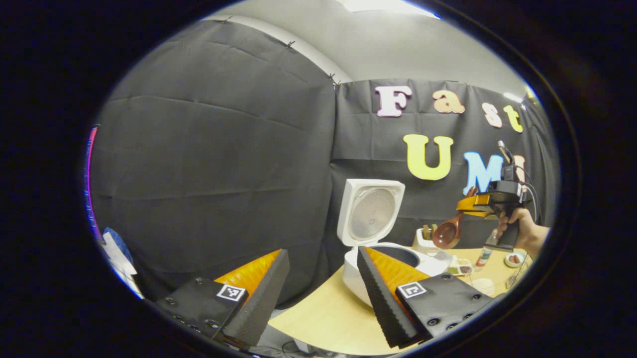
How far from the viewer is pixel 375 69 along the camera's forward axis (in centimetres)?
219.5

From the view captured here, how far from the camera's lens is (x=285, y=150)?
861mm

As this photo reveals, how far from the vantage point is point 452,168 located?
759 millimetres

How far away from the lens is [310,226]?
106.3 cm

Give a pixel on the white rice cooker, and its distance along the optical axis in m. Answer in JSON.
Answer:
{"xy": [354, 279], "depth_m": 0.422}

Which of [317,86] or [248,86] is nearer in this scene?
[248,86]

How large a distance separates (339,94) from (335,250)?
1.492 m

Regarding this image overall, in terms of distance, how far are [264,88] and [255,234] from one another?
0.888 metres

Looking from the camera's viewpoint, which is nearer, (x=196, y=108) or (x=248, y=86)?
(x=196, y=108)

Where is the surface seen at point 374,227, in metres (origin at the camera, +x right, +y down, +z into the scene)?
(0.206, 0.199, 0.546)

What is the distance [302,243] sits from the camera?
3.318ft

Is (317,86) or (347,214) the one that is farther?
(317,86)

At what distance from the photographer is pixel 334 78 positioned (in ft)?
4.061

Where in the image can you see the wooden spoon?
(448, 232)

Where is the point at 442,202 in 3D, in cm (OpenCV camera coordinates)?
(78.2, 15.3, 78.8)

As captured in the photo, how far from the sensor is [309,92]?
37.86 inches

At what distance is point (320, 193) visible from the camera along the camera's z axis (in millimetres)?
1120

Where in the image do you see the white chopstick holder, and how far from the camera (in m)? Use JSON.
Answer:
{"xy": [425, 241], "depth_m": 0.483}

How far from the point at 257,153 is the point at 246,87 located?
40.3 cm

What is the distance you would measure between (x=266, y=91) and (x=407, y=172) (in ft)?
3.306
